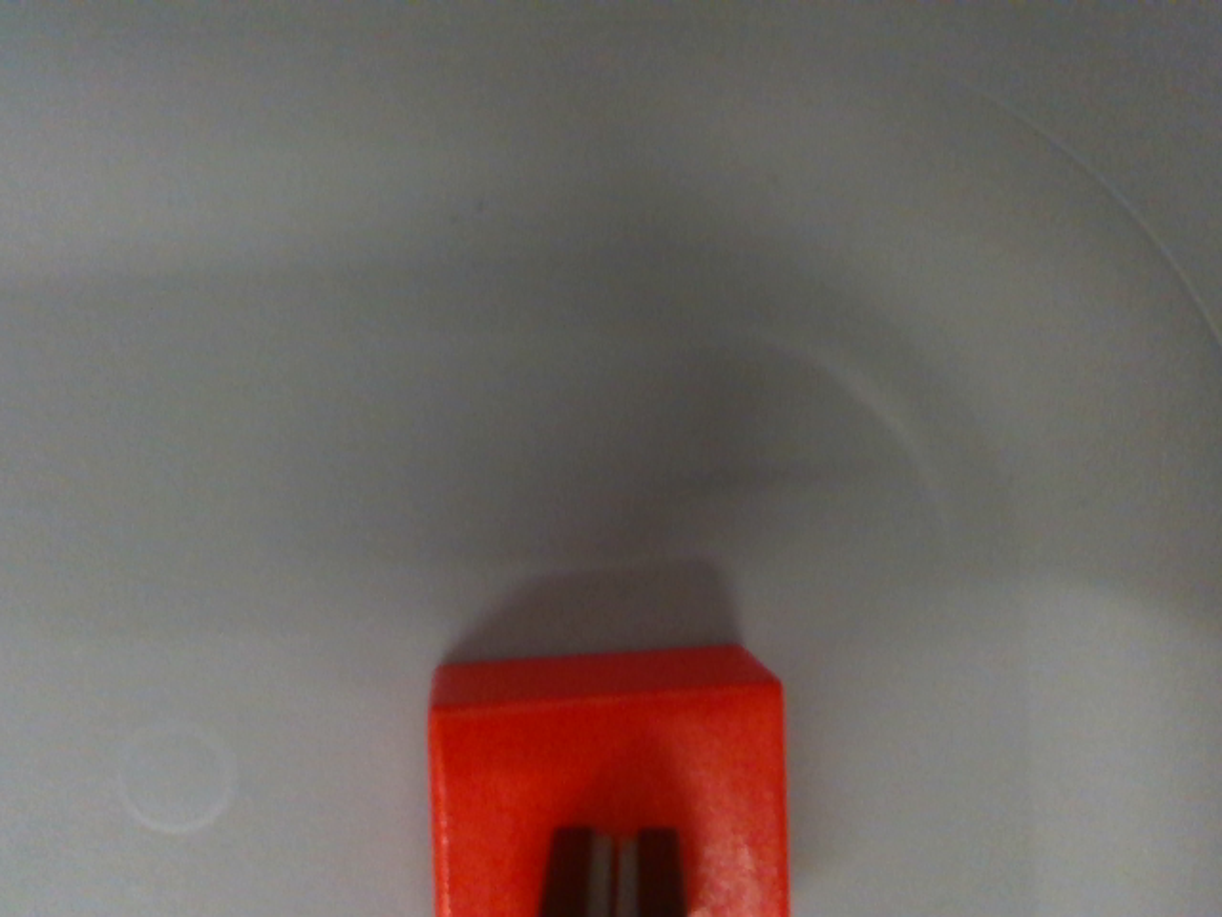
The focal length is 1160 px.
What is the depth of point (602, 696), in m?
0.143
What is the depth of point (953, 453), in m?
0.163
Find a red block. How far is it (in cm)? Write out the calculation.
Pixel: (621, 744)
Edges: (433, 791), (784, 780)
Apparent size = √((784 − 433)² + (791 − 780)²) = 351 px
True size ≈ 4.3 cm
Depth = focal length × true size ÷ apparent size = 1160 × 4.3 ÷ 351 = 14.2 cm
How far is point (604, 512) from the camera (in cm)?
15.9
